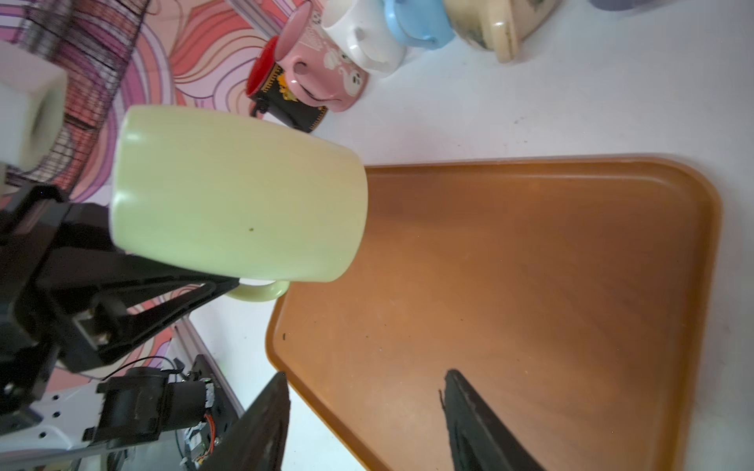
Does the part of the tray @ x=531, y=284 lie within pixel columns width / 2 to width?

Yes.

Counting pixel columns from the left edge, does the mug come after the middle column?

No.

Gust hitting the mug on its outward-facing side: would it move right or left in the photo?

Right.

